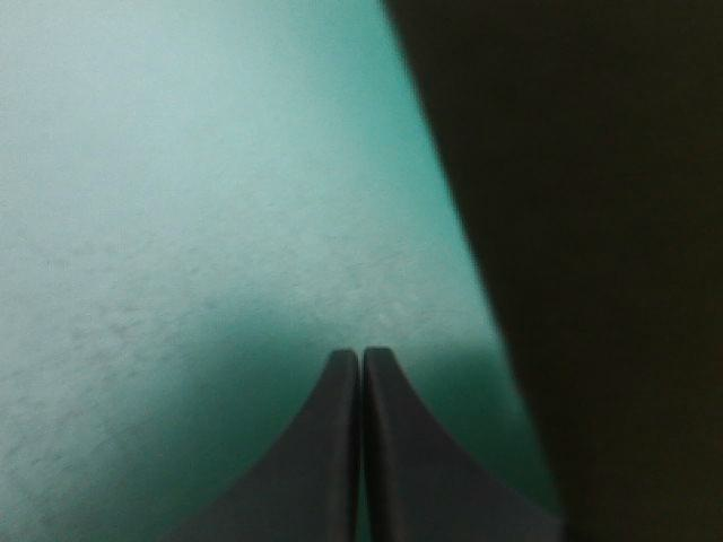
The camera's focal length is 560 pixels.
the spot at pixel (384, 382) observed depth: 4.0 inches
the spot at pixel (319, 396) depth from viewpoint: 3.8 inches
distance from camera to the spot at pixel (235, 524): 2.4 inches
the spot at pixel (294, 435) depth: 3.3 inches
dist the spot at pixel (499, 496) to the spot at pixel (384, 382): 1.4 inches
real distance the spot at pixel (423, 514) to the spot at pixel (294, 435): 1.1 inches
camera depth of the spot at pixel (423, 514): 2.5 inches
